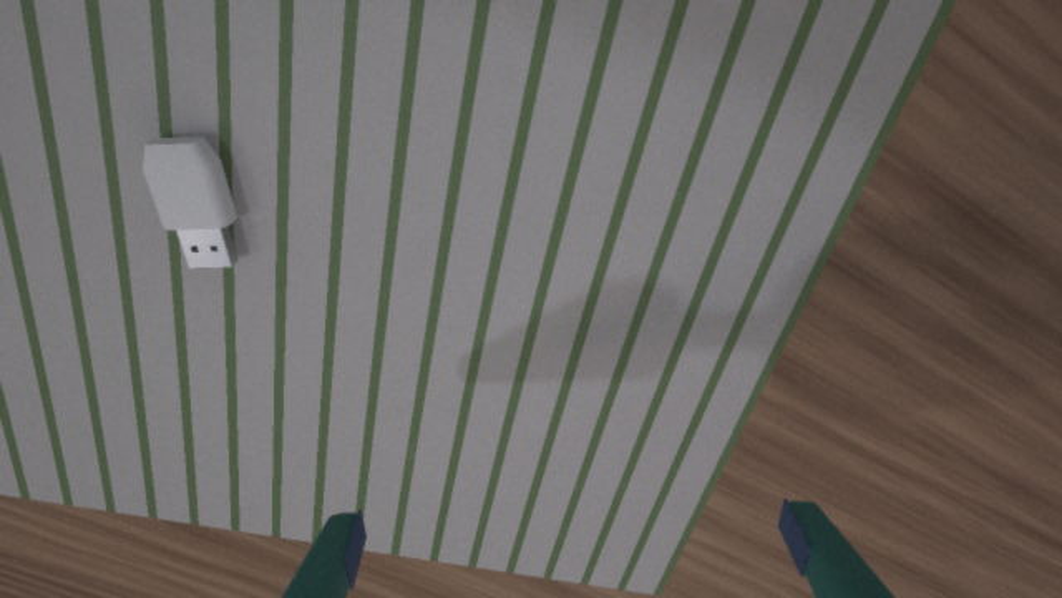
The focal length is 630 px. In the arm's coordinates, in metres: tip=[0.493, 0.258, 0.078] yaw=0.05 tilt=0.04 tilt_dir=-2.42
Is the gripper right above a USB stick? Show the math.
USB stick: pixel (193, 198)
Spot straight below the gripper: (565, 380)
Gap right in the image ≈ -0.094 m
Gap up in the image ≈ 0.064 m
Image right, in the arm's axes = (cos(yaw), sin(yaw)) = (cos(0.05), sin(0.05)) = (0.999, 0.050)
Image up, in the arm's axes = (-sin(yaw), cos(yaw)) = (-0.050, 0.999)
Move = gap right · image right + gap up · image up = -0.094 · (0.999, 0.050) + 0.064 · (-0.050, 0.999) = (-0.097, 0.059) m
New position = tip + move = (0.493, 0.258) + (-0.097, 0.059) = (0.396, 0.317) m
Length of the move = √((-0.097)² + 0.059²) = 0.114 m
Lined up (within 0.02 m)? 0.114 ≥ 0.02, so no
